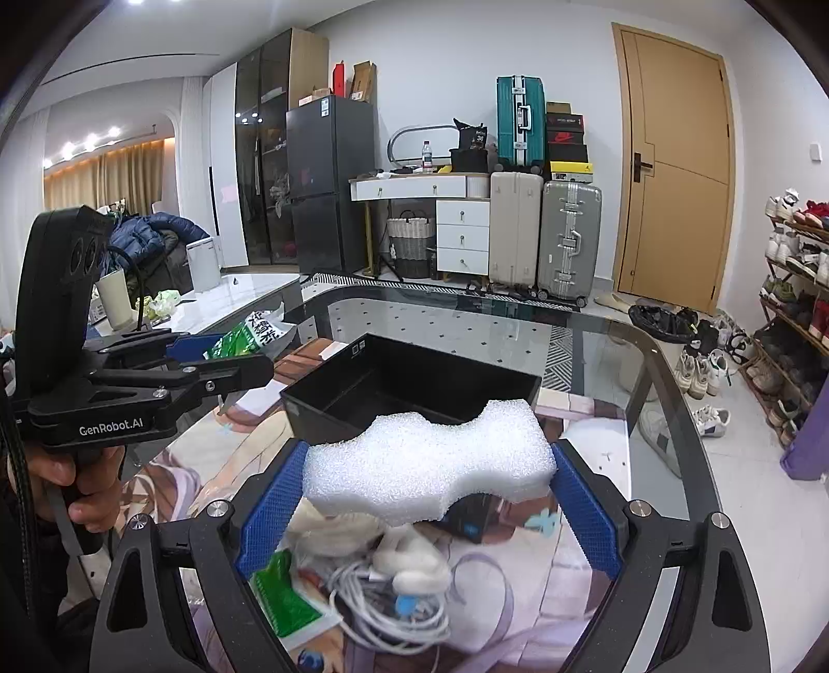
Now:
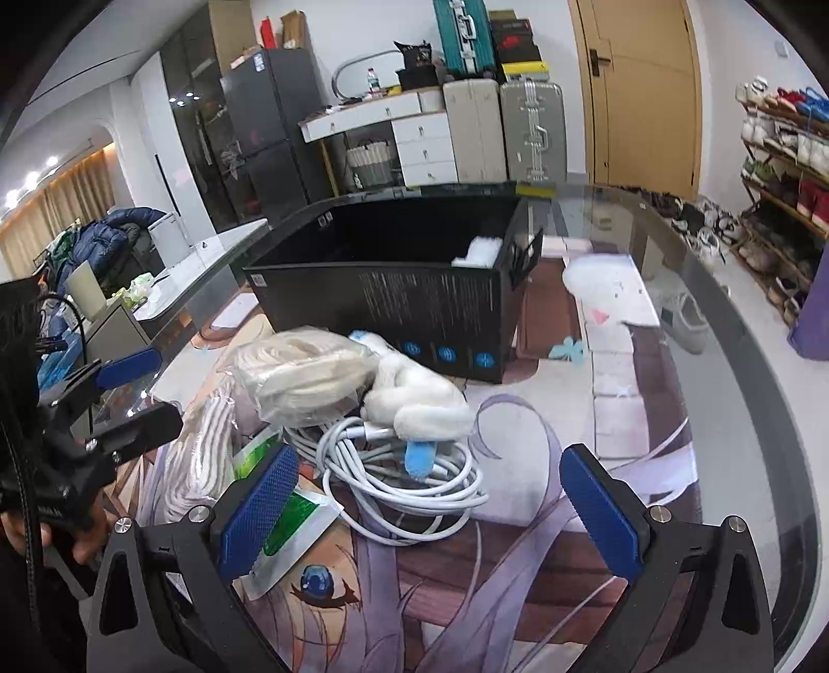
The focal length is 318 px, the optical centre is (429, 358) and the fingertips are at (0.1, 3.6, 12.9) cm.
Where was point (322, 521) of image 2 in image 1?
[324, 624]
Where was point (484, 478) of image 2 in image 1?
[449, 622]
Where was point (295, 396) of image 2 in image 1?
[316, 540]
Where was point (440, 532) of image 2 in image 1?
[410, 649]
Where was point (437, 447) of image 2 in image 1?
[420, 597]
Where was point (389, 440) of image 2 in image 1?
[386, 582]
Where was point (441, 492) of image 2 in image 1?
[416, 627]
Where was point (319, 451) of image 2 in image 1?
[331, 578]
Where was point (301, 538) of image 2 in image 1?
[305, 632]
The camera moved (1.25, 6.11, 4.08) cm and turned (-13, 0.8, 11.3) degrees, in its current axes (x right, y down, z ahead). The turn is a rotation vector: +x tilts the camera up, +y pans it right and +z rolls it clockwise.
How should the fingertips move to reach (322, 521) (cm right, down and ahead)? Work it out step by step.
Match in image 1: (324, 624)
Lens distortion: large, but it has little effect on this depth
Corrected for the turn = (324, 624) rotated by (13, -0.8, -11.3) degrees = (375, 533)
Disparity in x = 375 - 322 = 53 px
Pixels from centre = 375 - 429 = -54 px
Depth = (focal length * move right - pixels from centre * move ahead) / disparity = (318 * 1.25 - (-54) * 4.08) / 53 = (397.5 - (-220.32)) / 53 = 617.82 / 53 = 11.7 cm
Right of the camera ~ -4.6 cm
Down from the camera ~ 6.9 cm
From the fingertips = (right, down, depth) - fingertips = (-4.6, 6.9, 11.7) - (0.1, 3.6, 12.9) = (-4.7, 3.3, -1.2) cm
If I closed now, would that point be between the fingertips? no
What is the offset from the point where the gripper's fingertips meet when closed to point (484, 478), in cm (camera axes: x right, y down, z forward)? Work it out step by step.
Match in image 1: (449, 622)
Lens distortion: too large to triangulate
Depth by eye ~ 14.2 cm
Right of the camera ~ 2.6 cm
Down from the camera ~ 5.7 cm
From the fingertips = (right, down, depth) - fingertips = (2.6, 5.7, 14.2) - (0.1, 3.6, 12.9) = (2.5, 2.1, 1.3) cm
If I closed now, would that point be between the fingertips? no
